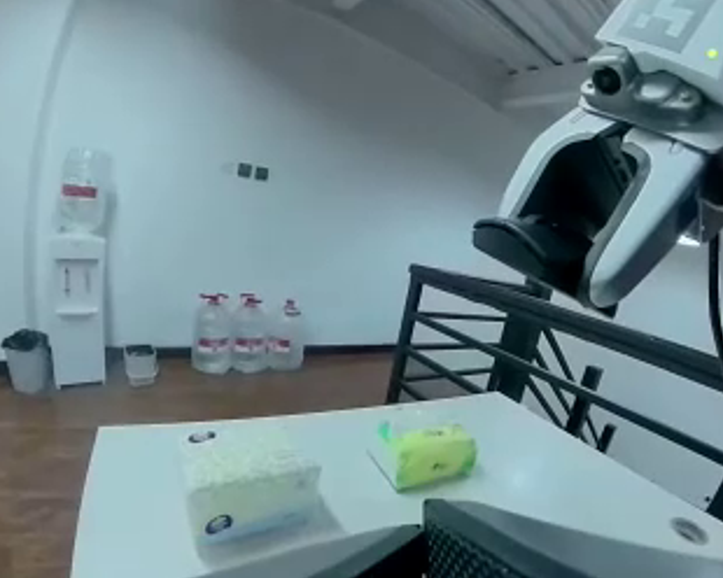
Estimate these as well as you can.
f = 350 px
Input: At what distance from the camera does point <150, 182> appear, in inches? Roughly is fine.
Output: roughly 85in
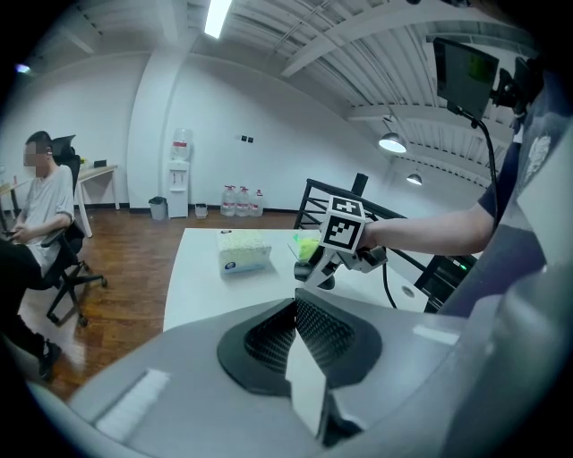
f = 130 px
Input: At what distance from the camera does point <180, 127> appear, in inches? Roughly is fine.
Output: roughly 58in
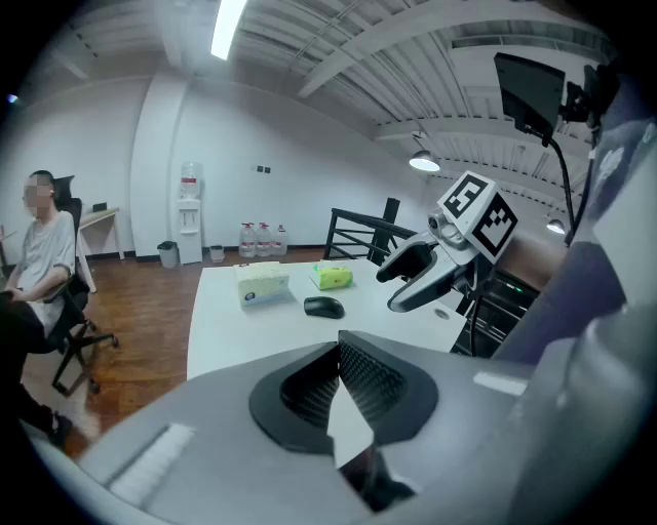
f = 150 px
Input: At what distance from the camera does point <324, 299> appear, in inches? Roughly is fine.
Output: roughly 16in
